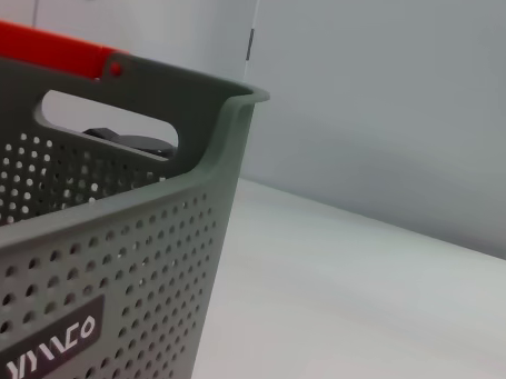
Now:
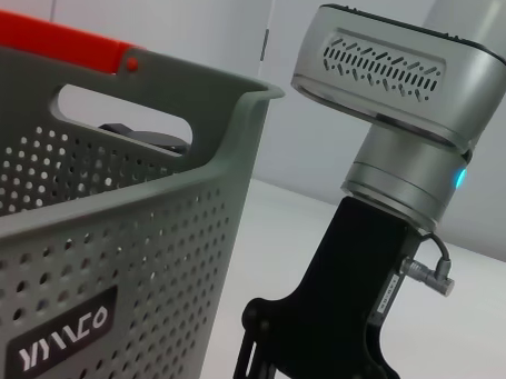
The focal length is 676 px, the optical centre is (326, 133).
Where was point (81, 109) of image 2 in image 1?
[65, 113]
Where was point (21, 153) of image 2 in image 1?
[6, 161]
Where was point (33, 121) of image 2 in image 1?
[18, 128]
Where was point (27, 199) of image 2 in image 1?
[13, 206]
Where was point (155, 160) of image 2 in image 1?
[141, 165]
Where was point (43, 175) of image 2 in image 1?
[29, 181]
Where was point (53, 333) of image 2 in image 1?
[41, 345]
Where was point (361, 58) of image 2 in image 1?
moved
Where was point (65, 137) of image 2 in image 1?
[49, 143]
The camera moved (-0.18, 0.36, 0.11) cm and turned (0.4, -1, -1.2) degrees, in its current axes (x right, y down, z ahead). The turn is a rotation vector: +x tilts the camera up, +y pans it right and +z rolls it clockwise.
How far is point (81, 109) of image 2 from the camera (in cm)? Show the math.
Same point in image 1: (65, 113)
Lens distortion: small
Without the rotation = (65, 113) rotated by (-0.4, 1, 1.2) degrees = (79, 113)
Shift in y = 113 - 109 = 4 px, too small to triangulate
Depth by eye ~ 62.8 cm
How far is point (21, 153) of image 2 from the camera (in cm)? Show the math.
Same point in image 1: (6, 161)
Lens distortion: small
Without the rotation = (6, 161) rotated by (-0.4, 1, 1.2) degrees = (20, 159)
Shift in y = 159 - 153 = 6 px, too small to triangulate
Depth by eye ~ 47.9 cm
